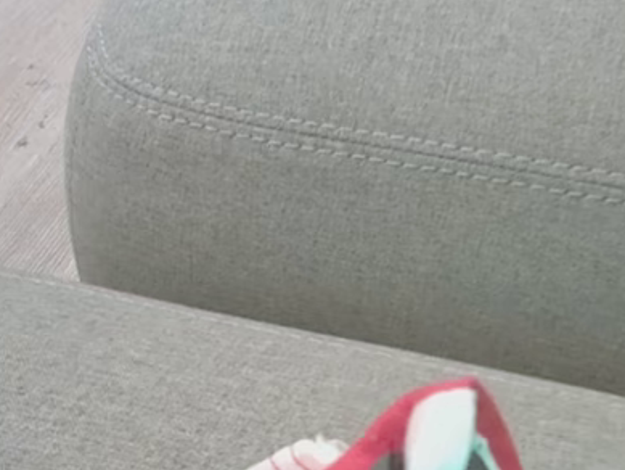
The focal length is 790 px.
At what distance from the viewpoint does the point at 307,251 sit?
31.7 cm

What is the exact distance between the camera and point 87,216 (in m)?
0.366

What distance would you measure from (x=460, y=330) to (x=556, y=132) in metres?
0.080

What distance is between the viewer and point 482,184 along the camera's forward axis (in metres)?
0.287

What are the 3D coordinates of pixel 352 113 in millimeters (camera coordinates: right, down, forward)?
(15, -43, 304)

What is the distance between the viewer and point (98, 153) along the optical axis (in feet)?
1.156

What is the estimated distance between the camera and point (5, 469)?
0.558 feet

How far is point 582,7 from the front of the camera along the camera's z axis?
30.0cm

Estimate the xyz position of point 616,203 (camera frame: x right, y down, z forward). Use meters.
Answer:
(0.105, -0.012, 0.272)

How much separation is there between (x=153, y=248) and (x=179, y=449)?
0.183 m

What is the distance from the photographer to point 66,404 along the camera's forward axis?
18.6 centimetres

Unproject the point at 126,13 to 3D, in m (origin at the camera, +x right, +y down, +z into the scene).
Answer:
(-0.074, -0.087, 0.361)

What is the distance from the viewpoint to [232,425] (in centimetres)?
17.9

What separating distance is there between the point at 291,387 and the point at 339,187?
0.128 meters

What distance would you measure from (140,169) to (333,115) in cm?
8.4

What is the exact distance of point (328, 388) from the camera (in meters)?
0.190

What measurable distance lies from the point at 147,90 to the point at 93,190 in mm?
53
